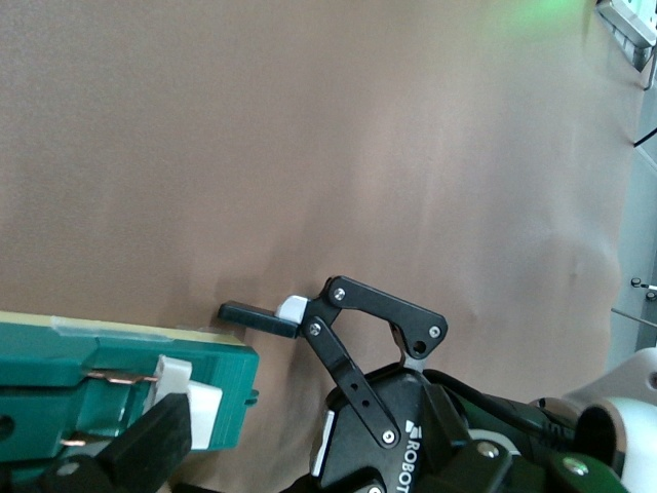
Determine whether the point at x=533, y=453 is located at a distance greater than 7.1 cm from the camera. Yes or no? yes
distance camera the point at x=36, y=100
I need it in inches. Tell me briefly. The point at x=36, y=100 is at a depth of 5.7 in.
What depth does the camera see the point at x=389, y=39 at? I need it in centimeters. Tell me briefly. The point at x=389, y=39 sits 24.9 cm from the camera.
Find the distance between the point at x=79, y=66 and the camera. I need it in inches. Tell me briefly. Seen from the camera, the point at x=79, y=66 lies at a depth of 6.0 in.
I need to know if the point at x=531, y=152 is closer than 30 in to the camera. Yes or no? yes
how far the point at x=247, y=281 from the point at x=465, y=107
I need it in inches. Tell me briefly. From the point at x=247, y=281 to the point at x=465, y=107 it is 8.5 in.
